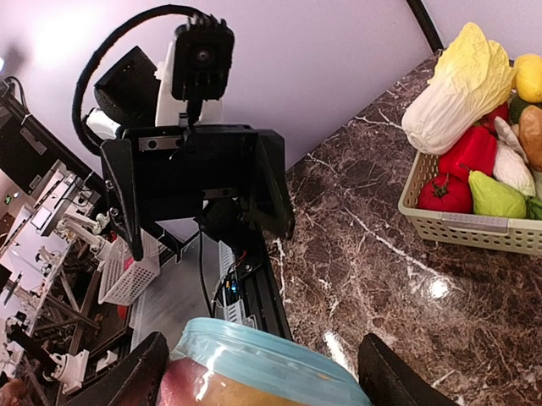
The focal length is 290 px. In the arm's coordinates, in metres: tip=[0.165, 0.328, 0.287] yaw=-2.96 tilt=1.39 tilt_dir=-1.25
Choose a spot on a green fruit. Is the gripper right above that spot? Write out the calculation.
Green fruit: pixel (495, 199)
Spot straight below the gripper: (264, 350)
Offset right in the image ≈ 0.174 m
Offset up in the image ≈ 0.163 m
Image right, in the arm's axes = (cos(yaw), sin(yaw)) = (cos(-2.96), sin(-2.96)) = (-0.984, -0.181)
Image up, in the arm's axes = (-sin(yaw), cos(yaw)) = (0.181, -0.984)
Move = offset right × image right + offset up × image up = 0.174 × (-0.984, -0.181) + 0.163 × (0.181, -0.984) = (-0.142, -0.192) m
Goal = tip + move = (0.165, 0.328) + (-0.142, -0.192) = (0.023, 0.136) m
Length of the move = √((-0.142)² + (-0.192)²) = 0.239 m
Lined up (within 0.02 m)? 0.239 ≥ 0.02, so no
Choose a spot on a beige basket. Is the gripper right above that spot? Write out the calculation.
Beige basket: pixel (489, 227)
Spot straight below the gripper: (264, 350)
Offset right in the image ≈ 0.145 m
Offset up in the image ≈ 0.132 m
Image right, in the arm's axes = (cos(yaw), sin(yaw)) = (cos(-2.96), sin(-2.96)) = (-0.984, -0.181)
Image up, in the arm's axes = (-sin(yaw), cos(yaw)) = (0.181, -0.984)
Move = offset right × image right + offset up × image up = 0.145 × (-0.984, -0.181) + 0.132 × (0.181, -0.984) = (-0.119, -0.156) m
Goal = tip + move = (0.165, 0.328) + (-0.119, -0.156) = (0.046, 0.172) m
Length of the move = √((-0.119)² + (-0.156)²) = 0.196 m
Lined up (within 0.02 m)? 0.196 ≥ 0.02, so no
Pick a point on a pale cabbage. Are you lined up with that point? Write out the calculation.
Pale cabbage: pixel (471, 82)
Spot straight below the gripper: (264, 350)
Offset right in the image ≈ 0.241 m
Offset up in the image ≈ 0.284 m
Image right, in the arm's axes = (cos(yaw), sin(yaw)) = (cos(-2.96), sin(-2.96)) = (-0.984, -0.181)
Image up, in the arm's axes = (-sin(yaw), cos(yaw)) = (0.181, -0.984)
Move = offset right × image right + offset up × image up = 0.241 × (-0.984, -0.181) + 0.284 × (0.181, -0.984) = (-0.186, -0.323) m
Goal = tip + move = (0.165, 0.328) + (-0.186, -0.323) = (-0.021, 0.005) m
Length of the move = √((-0.186)² + (-0.323)²) = 0.373 m
Lined up (within 0.02 m)? 0.373 ≥ 0.02, so no
